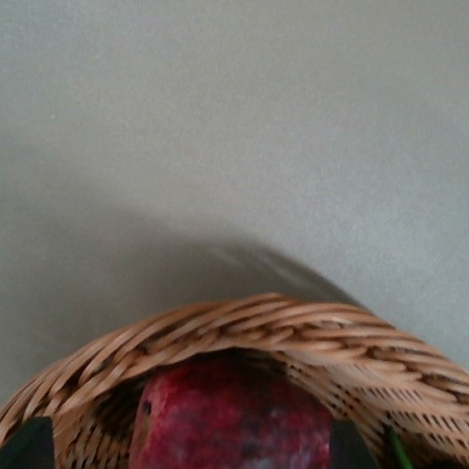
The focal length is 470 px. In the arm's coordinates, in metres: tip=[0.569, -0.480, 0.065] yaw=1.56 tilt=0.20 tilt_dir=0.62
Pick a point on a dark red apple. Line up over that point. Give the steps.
Dark red apple: at (229, 451)
Spot straight below the gripper: (190, 439)
Offset right in the picture ≈ 0.013 m
Offset up in the picture ≈ -0.005 m
Picture right, in the arm's axes = (cos(yaw), sin(yaw)) = (cos(1.56), sin(1.56)) = (0.011, 1.000)
Picture up, in the arm's axes = (-sin(yaw), cos(yaw)) = (-1.000, 0.011)
Move = offset right · picture right + offset up · picture up = 0.013 · (0.011, 1.000) + (-0.005) · (-1.000, 0.011) = (0.005, 0.013) m
New position = tip + move = (0.569, -0.480) + (0.005, 0.013) = (0.574, -0.467) m
Length of the move = √(0.005² + 0.013²) = 0.014 m
Lined up before the move (within 0.02 m)? 0.014 < 0.02, so yes
